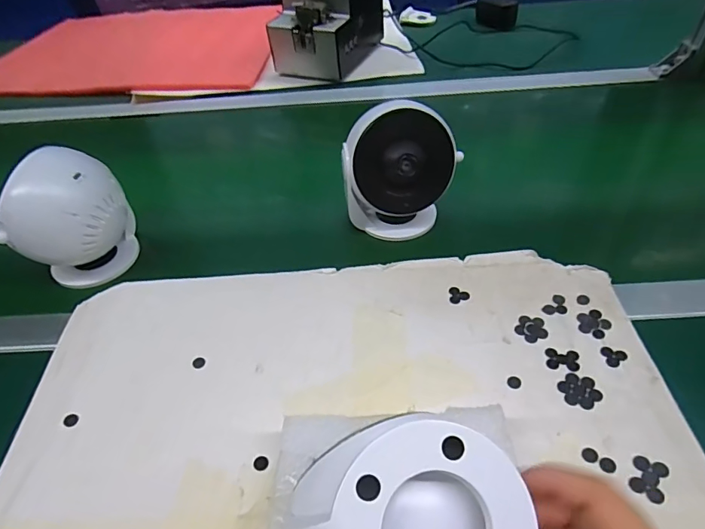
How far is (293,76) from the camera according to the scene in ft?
2.599

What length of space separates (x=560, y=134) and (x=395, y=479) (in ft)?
3.947

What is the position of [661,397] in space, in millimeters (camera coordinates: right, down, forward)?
(230, 99, 332)

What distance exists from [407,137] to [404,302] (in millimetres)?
156

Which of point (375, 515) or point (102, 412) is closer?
point (375, 515)

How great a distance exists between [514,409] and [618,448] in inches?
2.81

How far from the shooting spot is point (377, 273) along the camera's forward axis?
1.434 feet

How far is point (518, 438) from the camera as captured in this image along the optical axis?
317 mm

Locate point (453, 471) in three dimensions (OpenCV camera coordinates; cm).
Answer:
(4.2, 8.7, 18.7)

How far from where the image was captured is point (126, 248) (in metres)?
0.495

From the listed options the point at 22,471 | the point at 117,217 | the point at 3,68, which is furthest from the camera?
the point at 3,68

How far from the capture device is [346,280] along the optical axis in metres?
0.431

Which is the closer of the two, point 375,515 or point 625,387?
point 375,515

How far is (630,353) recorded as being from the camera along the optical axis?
0.359m

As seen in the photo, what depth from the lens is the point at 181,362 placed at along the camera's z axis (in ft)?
1.252

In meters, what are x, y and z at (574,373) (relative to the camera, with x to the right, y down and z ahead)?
(0.174, 0.086, 0.352)

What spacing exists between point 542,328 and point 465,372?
8.2cm

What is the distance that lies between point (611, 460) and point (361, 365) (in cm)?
18.8

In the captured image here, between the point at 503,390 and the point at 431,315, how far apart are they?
0.089m

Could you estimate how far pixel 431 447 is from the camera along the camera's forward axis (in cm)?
18.9

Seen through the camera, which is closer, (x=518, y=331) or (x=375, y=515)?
(x=375, y=515)

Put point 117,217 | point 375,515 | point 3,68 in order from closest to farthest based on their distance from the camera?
point 375,515 < point 117,217 < point 3,68

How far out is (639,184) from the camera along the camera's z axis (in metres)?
0.847
